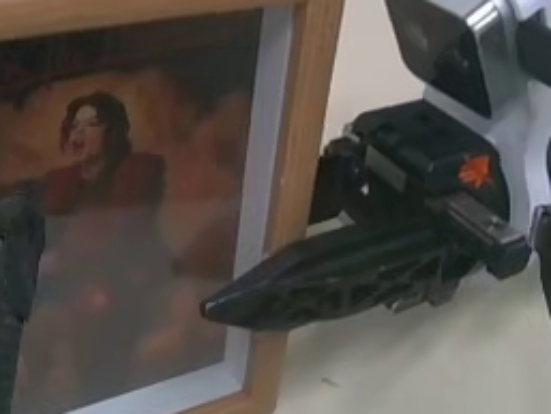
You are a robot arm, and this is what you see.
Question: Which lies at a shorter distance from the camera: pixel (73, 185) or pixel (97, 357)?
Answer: Pixel (73, 185)

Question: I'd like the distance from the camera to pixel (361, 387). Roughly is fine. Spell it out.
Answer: Twenty-eight centimetres

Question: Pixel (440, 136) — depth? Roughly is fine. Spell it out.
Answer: Twenty-five centimetres

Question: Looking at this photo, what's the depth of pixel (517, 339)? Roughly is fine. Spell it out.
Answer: Thirty-one centimetres

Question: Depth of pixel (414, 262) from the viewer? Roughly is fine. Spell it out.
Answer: Twenty-four centimetres

